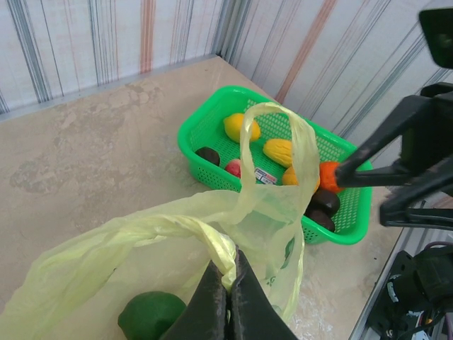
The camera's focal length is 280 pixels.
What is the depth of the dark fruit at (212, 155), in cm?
52.6
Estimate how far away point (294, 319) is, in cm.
44.3
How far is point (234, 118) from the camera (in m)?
0.627
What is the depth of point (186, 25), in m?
0.763
